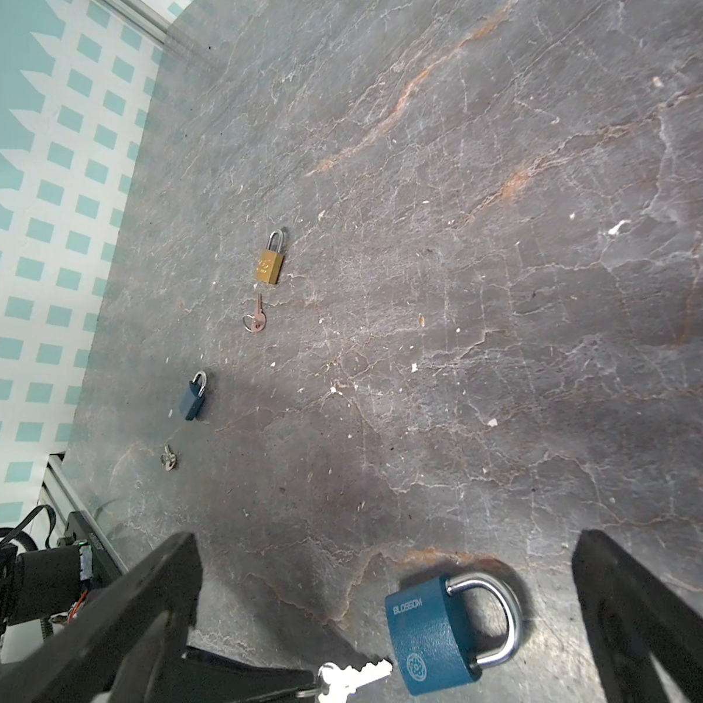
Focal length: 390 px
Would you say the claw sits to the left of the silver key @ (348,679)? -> nope
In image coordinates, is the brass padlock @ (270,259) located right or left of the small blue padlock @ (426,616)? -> left
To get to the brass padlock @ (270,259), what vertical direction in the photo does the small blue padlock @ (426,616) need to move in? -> up
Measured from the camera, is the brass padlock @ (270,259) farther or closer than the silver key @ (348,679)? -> farther
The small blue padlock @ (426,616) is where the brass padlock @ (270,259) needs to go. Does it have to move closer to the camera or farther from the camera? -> closer
